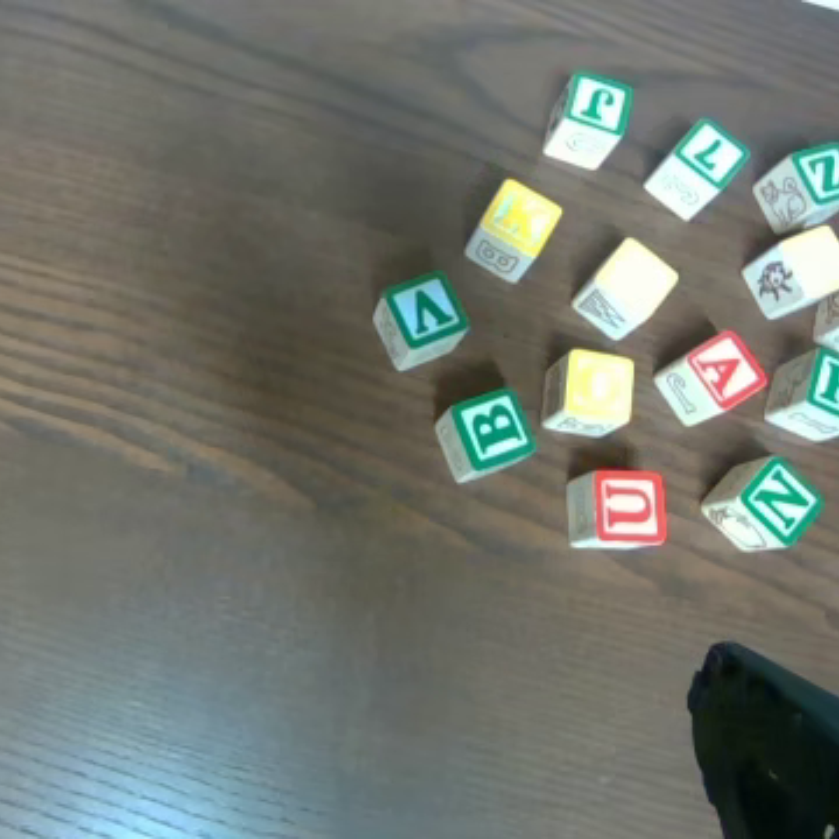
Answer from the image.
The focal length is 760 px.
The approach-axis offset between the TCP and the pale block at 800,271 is 0.277 metres.
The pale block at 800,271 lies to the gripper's right.
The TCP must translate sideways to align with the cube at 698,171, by 0.180 metres to the right.
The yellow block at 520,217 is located 0.296 metres from the end effector's fingertips.
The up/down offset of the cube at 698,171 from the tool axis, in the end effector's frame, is 0.021 metres up.
